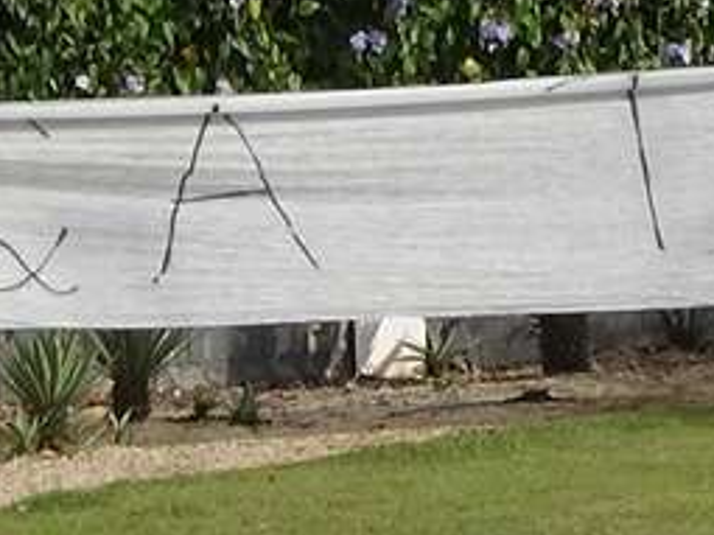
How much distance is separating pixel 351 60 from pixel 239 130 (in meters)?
1.30

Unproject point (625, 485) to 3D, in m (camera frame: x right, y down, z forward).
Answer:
(0.79, 0.64, 10.66)

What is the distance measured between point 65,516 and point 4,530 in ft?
1.01

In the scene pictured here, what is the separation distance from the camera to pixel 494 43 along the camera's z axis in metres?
13.4

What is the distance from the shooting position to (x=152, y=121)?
12.0m

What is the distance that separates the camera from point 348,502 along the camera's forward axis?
1053 cm

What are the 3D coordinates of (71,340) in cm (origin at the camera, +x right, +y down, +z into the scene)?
(-96, 25, 1229)

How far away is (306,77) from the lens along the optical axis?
43.7 ft

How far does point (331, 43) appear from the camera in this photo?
13.3 metres

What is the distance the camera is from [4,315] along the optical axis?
1185cm

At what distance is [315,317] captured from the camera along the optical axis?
12.3 metres

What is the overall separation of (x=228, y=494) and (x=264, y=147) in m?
1.75

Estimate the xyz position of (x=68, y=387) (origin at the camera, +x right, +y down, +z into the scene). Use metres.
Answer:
(-0.95, 0.40, 12.04)

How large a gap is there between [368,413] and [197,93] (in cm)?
131

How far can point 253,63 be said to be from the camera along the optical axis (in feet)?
42.6

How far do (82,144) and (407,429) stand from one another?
1496mm

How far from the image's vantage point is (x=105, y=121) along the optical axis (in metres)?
11.9

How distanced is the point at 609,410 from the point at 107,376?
5.86 feet
